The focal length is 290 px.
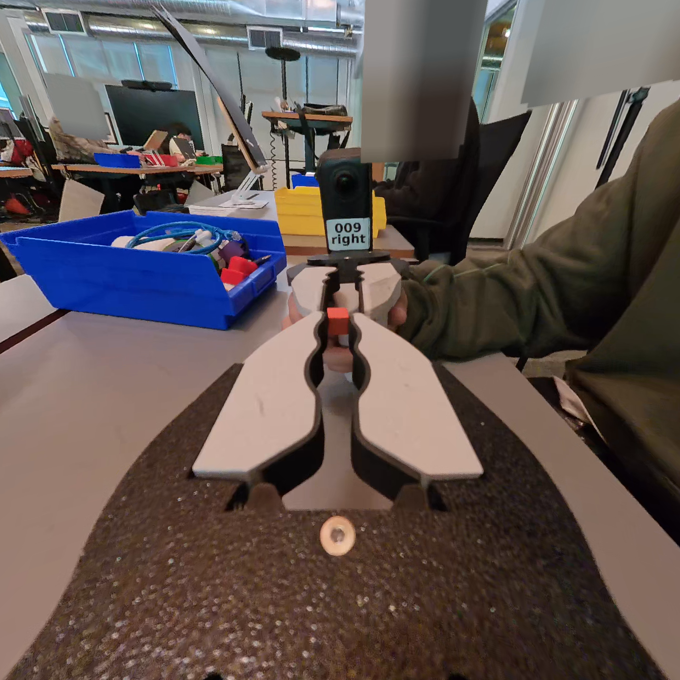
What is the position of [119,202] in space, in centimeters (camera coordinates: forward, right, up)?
(287.3, -222.4, 138.6)

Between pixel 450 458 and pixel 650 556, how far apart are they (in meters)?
0.222

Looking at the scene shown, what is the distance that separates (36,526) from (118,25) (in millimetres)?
8012

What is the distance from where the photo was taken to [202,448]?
6.8 centimetres

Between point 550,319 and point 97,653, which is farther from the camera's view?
point 550,319

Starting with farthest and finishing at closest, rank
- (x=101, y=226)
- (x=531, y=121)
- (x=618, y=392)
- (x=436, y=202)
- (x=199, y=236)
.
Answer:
(x=531, y=121) → (x=436, y=202) → (x=101, y=226) → (x=199, y=236) → (x=618, y=392)

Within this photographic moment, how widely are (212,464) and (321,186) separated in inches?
9.23

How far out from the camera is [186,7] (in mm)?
4371

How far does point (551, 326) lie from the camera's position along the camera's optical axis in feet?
1.143

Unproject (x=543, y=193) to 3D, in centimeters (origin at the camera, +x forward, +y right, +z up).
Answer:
(319.0, 227.1, 163.3)

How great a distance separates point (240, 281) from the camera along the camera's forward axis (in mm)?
397

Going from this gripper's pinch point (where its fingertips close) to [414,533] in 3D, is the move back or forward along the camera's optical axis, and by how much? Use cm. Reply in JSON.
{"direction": "back", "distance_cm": 9.4}

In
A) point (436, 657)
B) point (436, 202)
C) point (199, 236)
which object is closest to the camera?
point (436, 657)

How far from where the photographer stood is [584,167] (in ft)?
9.237

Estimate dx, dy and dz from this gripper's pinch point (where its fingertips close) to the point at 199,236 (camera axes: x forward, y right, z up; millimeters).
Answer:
(273, -205, 140)

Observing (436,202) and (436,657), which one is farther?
(436,202)

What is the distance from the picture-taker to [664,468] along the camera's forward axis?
0.204m

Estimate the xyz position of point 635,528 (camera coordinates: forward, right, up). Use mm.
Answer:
(187, 194, -124)

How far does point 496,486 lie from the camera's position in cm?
6.0

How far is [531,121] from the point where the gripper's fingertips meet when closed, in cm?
446.1

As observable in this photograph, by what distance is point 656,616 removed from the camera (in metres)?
0.151

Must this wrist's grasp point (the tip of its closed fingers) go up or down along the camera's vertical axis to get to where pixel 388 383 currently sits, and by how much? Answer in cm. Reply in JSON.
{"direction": "down", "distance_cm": 2.4}

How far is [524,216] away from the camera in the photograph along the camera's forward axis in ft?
11.491

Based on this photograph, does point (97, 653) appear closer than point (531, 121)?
Yes

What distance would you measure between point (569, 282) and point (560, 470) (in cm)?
21.4

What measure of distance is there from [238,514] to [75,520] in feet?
0.693

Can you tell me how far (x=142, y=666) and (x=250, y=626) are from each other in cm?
1.3
